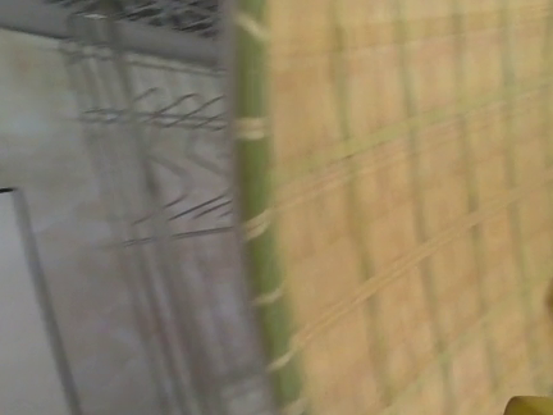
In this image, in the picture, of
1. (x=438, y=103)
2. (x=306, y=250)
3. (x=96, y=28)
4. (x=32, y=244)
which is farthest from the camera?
(x=96, y=28)

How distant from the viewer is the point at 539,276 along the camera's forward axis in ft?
0.756

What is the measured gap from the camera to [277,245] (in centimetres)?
11.6

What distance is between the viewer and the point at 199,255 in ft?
1.457

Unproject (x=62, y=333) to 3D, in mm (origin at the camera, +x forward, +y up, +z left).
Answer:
(331, -86, 147)

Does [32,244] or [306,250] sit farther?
[32,244]

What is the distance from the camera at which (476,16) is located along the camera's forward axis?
0.180m

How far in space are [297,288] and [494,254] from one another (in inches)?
4.56

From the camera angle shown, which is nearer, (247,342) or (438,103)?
(438,103)

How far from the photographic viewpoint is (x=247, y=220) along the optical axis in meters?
0.110

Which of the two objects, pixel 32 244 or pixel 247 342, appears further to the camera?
pixel 247 342

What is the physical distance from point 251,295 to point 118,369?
27.7 centimetres

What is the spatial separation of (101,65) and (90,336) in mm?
236

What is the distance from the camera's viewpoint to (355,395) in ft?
0.462

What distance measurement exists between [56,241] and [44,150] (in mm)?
72

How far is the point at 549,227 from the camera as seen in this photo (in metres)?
0.235

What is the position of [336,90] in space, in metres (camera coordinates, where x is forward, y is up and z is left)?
(0.130, 0.030, -0.015)

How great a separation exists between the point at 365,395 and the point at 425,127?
86mm

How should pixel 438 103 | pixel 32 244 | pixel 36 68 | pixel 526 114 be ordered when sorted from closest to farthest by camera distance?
pixel 438 103 < pixel 526 114 < pixel 32 244 < pixel 36 68

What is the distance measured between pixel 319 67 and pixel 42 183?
0.979ft

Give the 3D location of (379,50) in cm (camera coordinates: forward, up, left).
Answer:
(14.4, 4.3, -2.8)

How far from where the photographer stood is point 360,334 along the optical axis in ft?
0.472

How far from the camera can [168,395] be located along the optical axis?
1.223ft
